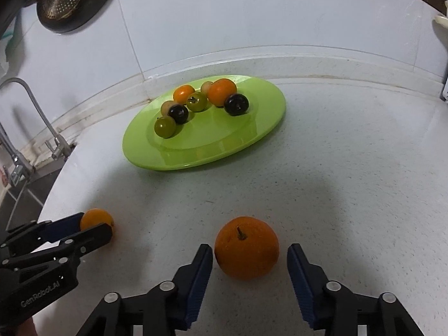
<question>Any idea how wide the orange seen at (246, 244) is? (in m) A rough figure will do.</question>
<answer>0.04</answer>
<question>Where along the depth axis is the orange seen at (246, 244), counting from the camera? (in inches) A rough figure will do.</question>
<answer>4</answer>
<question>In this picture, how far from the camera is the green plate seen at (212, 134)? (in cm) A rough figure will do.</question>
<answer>22</answer>
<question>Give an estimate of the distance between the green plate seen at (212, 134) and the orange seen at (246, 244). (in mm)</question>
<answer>152</answer>
